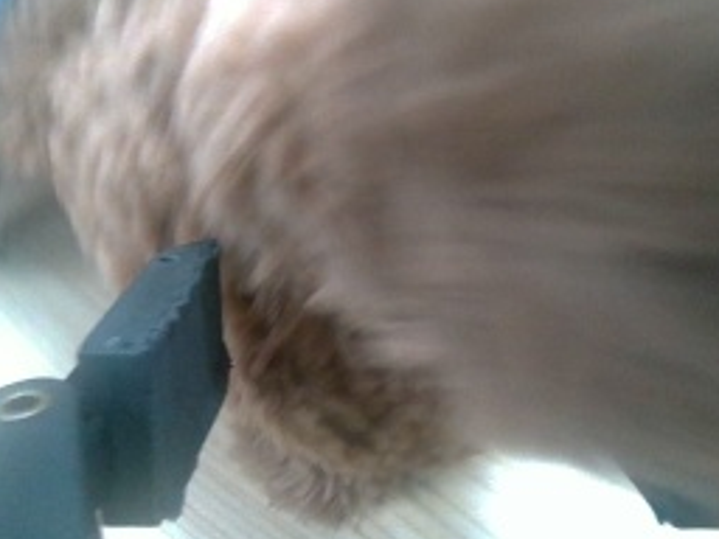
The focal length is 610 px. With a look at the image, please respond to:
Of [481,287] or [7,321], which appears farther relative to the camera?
[7,321]

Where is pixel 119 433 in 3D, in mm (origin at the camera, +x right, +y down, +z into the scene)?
(-26, 18, 66)

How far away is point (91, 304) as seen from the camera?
208 mm

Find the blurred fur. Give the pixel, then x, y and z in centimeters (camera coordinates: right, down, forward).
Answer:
[529, 164], at (1.9, -1.2, 6.9)

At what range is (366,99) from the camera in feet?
0.247

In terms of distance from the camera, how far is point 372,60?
0.074 m

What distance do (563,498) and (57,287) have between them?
6.96 inches

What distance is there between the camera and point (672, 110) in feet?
0.204

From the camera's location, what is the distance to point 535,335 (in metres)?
0.076

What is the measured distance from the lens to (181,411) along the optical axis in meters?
0.074

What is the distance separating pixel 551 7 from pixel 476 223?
0.025m

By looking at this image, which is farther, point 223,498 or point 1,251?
point 1,251

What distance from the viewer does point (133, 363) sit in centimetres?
6.7

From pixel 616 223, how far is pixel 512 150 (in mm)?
14

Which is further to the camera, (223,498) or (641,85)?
(223,498)

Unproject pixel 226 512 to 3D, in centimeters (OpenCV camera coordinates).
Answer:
(-3.5, 6.3, 15.9)

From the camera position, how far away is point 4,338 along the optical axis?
0.654ft
